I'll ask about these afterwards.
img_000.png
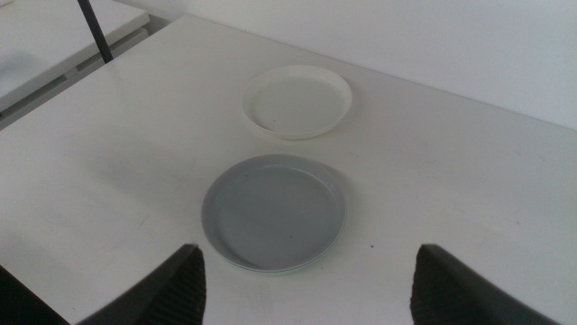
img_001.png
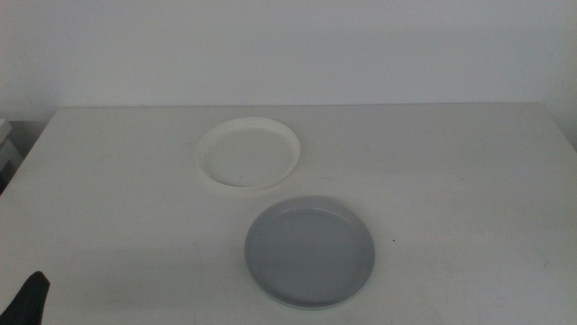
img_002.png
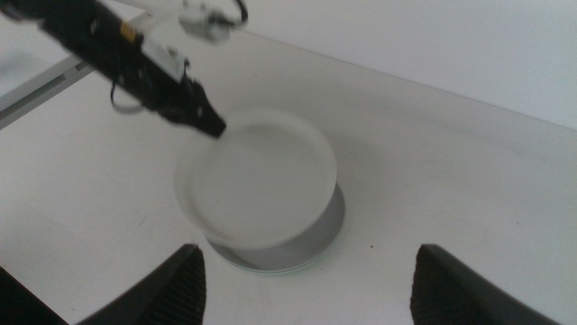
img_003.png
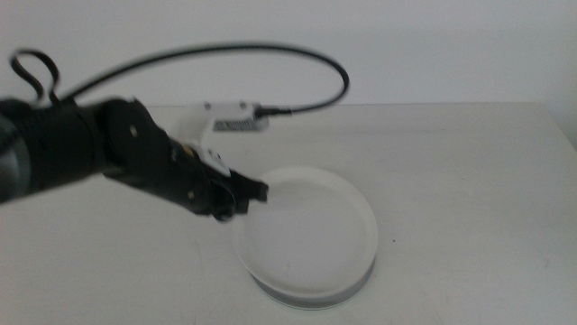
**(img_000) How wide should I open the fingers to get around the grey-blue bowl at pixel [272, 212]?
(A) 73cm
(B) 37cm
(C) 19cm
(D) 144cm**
(C) 19cm

